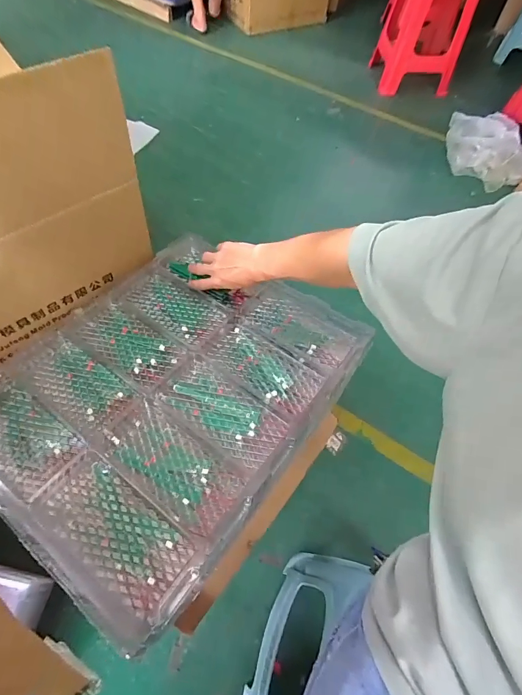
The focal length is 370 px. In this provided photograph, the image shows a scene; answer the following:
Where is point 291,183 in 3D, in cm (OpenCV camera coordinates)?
(12.9, -73.6, 171.9)

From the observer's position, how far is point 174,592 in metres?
0.41

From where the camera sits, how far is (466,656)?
325mm

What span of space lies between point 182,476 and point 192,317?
0.28 m

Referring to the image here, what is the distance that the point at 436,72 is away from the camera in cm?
215.1

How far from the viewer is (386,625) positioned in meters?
0.36

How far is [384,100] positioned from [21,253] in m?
2.29

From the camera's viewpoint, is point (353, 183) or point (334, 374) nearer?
point (334, 374)

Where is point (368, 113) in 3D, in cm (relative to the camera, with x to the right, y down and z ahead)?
(55.9, -123.8, 206.3)

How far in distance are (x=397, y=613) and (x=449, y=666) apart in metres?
0.05

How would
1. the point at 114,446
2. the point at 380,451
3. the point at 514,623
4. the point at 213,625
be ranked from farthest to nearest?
the point at 380,451 → the point at 213,625 → the point at 114,446 → the point at 514,623

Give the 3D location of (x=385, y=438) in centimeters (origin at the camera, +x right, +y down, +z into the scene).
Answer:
(35.6, 26.7, 109.7)

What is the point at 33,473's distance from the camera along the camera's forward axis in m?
0.48

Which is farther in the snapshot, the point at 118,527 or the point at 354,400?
the point at 354,400

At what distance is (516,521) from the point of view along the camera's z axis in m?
0.28

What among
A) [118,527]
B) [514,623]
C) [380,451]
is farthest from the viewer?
[380,451]

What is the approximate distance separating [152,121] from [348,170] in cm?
98.4

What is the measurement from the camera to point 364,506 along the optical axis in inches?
38.94

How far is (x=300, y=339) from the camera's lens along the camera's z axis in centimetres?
66.3

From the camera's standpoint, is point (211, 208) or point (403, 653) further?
point (211, 208)

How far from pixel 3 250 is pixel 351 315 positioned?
0.57m

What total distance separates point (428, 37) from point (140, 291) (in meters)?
2.43

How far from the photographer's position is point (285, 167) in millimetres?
1755
